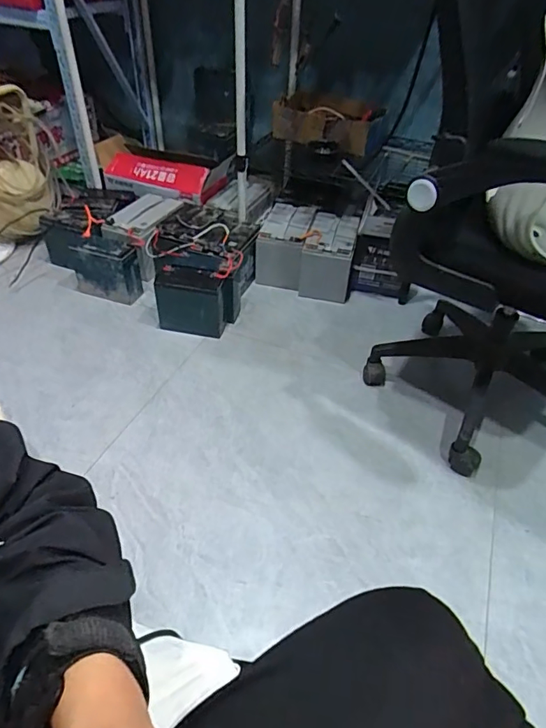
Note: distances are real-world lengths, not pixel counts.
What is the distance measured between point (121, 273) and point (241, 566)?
884 mm

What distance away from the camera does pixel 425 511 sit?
0.94m

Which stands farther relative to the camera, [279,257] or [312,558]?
[279,257]

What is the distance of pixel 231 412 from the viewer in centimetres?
115.4

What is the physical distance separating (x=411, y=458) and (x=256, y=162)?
1.19 metres

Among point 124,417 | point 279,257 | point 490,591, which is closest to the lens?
point 490,591

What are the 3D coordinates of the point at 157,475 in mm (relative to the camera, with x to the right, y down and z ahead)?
(-238, 231, 976)

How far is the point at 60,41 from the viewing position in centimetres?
142.0

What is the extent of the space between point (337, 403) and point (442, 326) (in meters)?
0.41

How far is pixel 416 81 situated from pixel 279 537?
1.32 meters

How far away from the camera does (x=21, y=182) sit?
1.54 meters

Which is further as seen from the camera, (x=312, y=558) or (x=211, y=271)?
(x=211, y=271)

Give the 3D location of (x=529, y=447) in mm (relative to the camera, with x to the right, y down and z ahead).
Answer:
(588, 193, 1086)

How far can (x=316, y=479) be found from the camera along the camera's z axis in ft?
3.28

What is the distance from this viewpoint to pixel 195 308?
1.28 m

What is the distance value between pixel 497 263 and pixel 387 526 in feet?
1.72

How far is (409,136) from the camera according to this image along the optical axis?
60.46 inches

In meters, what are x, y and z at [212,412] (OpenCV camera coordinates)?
(-0.147, 0.119, 1.150)

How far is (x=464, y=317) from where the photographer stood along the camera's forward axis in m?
1.26

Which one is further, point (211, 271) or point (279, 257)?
point (279, 257)

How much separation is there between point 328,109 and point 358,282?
0.55 meters

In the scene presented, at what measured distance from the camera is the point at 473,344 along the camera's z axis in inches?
44.39

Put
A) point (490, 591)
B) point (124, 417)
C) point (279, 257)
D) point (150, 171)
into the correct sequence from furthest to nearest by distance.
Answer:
point (150, 171), point (279, 257), point (124, 417), point (490, 591)
